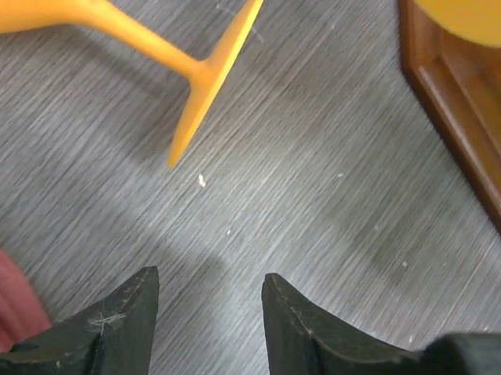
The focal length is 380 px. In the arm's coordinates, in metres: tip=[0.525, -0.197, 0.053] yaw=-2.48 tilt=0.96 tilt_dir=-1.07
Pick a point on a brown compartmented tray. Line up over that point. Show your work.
Brown compartmented tray: at (468, 84)
Spot straight below the gripper: (193, 273)
Error right in the image ≈ 0.148 m
Error up in the image ≈ 0.104 m
Image right, in the arm's axes = (cos(yaw), sin(yaw)) = (cos(-2.48), sin(-2.48)) = (-0.789, -0.614)
Image up, in the arm's axes = (-sin(yaw), cos(yaw)) = (0.614, -0.789)
Move = error right · image right + error up · image up = 0.148 · (-0.789, -0.614) + 0.104 · (0.614, -0.789) = (-0.053, -0.173) m
New position = tip + move = (0.525, -0.197) + (-0.053, -0.173) = (0.472, -0.370) m
Distance to move = √((-0.053)² + (-0.173)²) = 0.181 m
Lined up already (within 0.02 m)? 0.181 ≥ 0.02, so no
